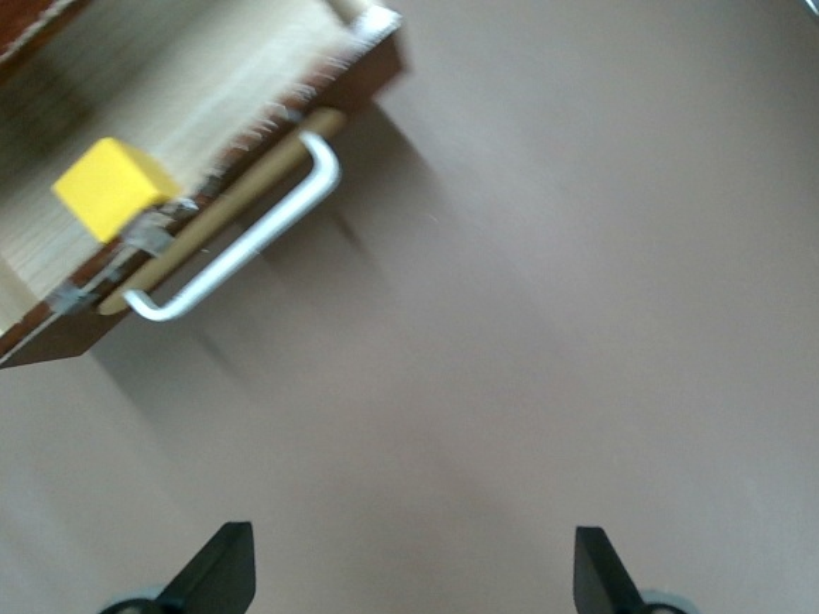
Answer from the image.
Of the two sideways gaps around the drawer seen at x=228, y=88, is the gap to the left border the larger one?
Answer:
No.
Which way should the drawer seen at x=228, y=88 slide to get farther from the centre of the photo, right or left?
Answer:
Left.
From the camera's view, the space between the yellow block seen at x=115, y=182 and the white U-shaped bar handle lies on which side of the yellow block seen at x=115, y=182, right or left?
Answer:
Right.
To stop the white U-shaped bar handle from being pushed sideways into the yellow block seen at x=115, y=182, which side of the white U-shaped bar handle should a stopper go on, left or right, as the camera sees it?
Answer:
Left.
